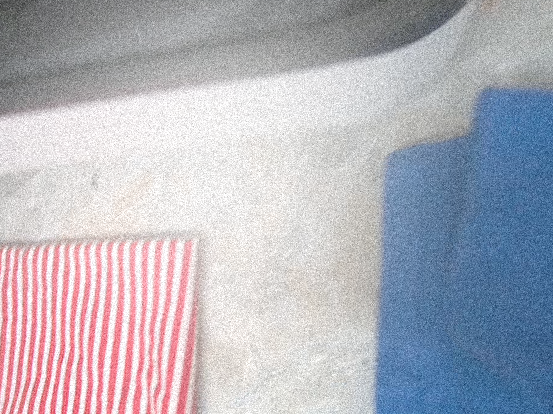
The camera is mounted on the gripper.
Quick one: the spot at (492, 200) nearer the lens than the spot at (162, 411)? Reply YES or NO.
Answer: YES
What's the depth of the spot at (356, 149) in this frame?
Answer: 9.3 inches
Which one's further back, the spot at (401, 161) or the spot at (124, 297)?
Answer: the spot at (124, 297)
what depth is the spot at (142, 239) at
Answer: 10.4 inches
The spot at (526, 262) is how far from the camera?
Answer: 6.7 inches
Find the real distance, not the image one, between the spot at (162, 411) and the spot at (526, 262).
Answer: 7.9 inches
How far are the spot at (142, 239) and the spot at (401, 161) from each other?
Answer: 6.5 inches
